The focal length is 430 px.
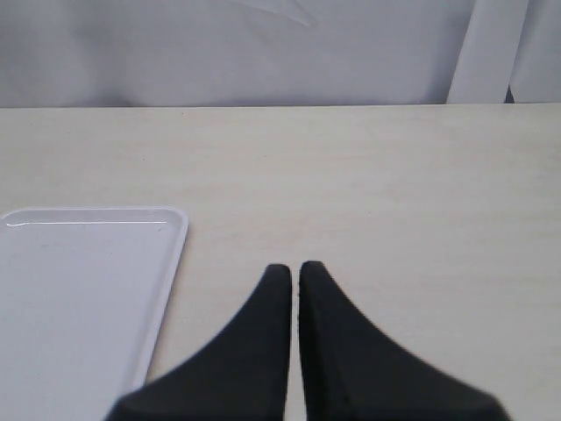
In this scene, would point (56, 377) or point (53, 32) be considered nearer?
point (56, 377)

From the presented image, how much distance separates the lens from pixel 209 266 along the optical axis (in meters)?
0.397

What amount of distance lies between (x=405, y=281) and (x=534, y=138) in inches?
14.69

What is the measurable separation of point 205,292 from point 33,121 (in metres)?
0.465

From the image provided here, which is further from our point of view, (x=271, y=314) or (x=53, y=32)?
(x=53, y=32)

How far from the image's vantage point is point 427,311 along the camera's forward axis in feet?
1.155

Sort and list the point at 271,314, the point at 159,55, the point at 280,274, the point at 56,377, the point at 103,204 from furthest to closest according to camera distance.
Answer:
the point at 159,55, the point at 103,204, the point at 56,377, the point at 280,274, the point at 271,314

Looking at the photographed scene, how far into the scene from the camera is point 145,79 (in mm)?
709

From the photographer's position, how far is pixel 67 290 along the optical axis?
37.4 cm

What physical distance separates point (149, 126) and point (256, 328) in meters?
0.608

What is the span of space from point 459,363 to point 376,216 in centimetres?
17.8

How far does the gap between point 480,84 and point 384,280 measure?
0.464 m

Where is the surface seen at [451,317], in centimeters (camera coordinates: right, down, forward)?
(13.8, 9.9, 34.8)

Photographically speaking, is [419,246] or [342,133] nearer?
[419,246]

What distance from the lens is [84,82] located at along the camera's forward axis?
71.0 centimetres

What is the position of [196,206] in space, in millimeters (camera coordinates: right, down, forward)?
(-91, 14, 474)

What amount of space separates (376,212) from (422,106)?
1.071ft

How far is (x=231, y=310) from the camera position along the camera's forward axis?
1.163 feet

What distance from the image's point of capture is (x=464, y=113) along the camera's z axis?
0.685 m

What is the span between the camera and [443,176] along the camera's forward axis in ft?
1.724

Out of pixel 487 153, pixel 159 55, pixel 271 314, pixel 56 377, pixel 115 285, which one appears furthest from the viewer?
pixel 159 55

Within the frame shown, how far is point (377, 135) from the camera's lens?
2.044 ft

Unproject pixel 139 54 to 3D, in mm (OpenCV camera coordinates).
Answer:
(-221, -219, 687)
